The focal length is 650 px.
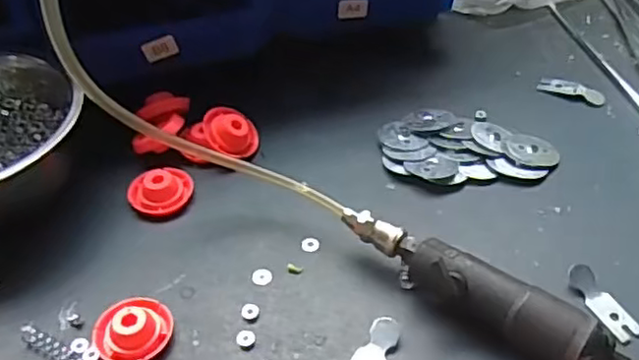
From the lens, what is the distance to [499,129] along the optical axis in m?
0.582

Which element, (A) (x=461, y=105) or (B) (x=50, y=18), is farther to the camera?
(A) (x=461, y=105)

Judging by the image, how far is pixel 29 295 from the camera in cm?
47.1

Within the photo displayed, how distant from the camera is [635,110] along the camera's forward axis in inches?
23.80

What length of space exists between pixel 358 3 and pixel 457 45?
0.416 feet

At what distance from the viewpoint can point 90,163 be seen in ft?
1.784

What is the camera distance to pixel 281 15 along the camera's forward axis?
62.0 cm

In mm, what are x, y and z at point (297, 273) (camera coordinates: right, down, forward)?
(-16, 70, 482)

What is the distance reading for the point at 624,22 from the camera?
2.313 feet

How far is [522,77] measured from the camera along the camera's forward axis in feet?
2.150

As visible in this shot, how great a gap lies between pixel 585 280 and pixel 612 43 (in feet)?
1.099

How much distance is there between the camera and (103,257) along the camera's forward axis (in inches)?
19.48

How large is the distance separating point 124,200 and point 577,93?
43.0 centimetres

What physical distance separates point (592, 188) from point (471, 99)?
15.1cm

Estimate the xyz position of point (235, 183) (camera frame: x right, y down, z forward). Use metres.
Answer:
(-0.068, 0.003, 0.540)

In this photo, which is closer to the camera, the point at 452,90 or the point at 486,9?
the point at 452,90

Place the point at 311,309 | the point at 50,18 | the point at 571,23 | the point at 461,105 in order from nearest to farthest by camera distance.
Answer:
the point at 50,18 → the point at 311,309 → the point at 461,105 → the point at 571,23

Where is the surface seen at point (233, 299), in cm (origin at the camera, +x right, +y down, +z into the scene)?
(-6.1, 8.5, 46.6)

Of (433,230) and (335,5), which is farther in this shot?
(335,5)

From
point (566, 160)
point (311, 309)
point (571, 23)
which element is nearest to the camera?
point (311, 309)

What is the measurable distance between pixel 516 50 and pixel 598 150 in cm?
16.5

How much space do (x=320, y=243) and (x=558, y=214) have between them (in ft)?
0.637

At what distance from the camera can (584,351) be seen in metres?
0.394
